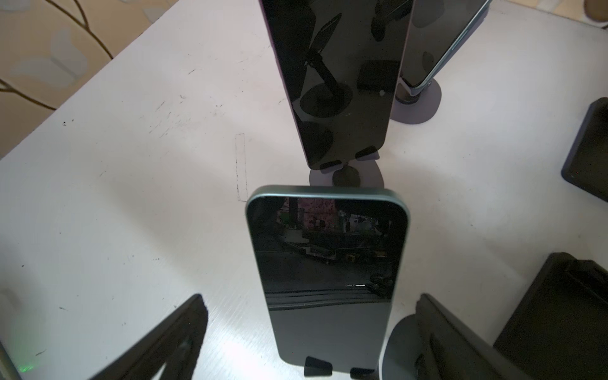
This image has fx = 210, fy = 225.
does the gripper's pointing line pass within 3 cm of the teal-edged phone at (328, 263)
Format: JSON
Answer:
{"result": true}
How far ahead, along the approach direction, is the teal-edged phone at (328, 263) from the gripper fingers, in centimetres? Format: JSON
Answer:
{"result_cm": 1.5}
